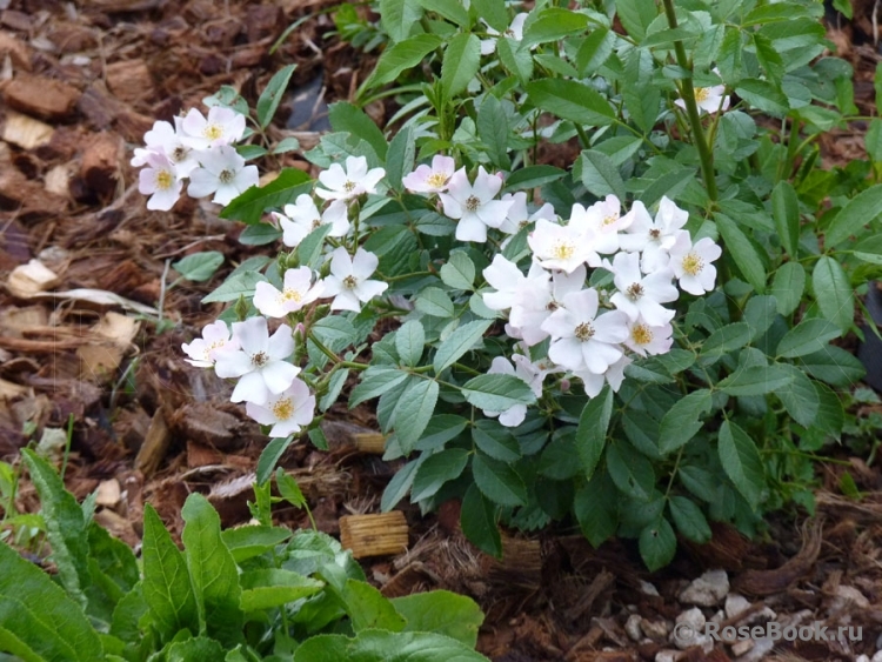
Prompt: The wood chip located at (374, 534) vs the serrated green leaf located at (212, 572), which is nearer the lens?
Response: serrated green leaf

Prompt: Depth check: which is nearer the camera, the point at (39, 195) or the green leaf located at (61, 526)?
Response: green leaf located at (61, 526)

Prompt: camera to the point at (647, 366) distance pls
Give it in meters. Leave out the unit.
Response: 0.835

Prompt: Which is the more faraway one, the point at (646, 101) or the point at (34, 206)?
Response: point at (34, 206)

